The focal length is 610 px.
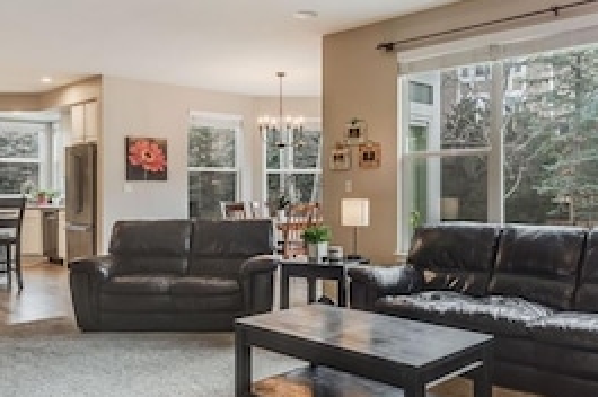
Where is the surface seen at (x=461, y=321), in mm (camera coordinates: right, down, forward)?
(961, 720, 3561)

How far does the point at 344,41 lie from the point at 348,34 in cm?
8

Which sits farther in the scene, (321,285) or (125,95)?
(125,95)

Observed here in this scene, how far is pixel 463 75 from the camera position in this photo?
5027 millimetres

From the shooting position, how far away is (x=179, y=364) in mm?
3946

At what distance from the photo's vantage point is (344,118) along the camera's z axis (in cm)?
578

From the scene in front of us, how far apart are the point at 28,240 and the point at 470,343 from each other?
857 centimetres

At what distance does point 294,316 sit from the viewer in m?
3.37

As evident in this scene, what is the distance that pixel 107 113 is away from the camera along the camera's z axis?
26.6 ft

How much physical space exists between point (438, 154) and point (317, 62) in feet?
8.52

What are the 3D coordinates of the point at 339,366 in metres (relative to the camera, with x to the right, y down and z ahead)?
(0.19, 0.76, 2.78)

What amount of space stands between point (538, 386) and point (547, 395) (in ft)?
0.21

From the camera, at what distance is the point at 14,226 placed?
6.99 m

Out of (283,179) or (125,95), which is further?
(283,179)

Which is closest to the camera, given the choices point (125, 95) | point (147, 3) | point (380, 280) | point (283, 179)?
point (380, 280)

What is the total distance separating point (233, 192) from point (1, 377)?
6227 mm

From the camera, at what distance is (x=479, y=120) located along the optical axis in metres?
4.93

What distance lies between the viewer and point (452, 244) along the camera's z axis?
4390 millimetres

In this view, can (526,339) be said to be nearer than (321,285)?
Yes

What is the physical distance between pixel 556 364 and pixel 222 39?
4413mm

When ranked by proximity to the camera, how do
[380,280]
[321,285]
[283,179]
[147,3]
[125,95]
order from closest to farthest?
1. [380,280]
2. [147,3]
3. [321,285]
4. [125,95]
5. [283,179]

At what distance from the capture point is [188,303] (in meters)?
4.68

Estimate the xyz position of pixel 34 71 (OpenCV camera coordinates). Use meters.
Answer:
(-3.35, -1.63, 7.88)
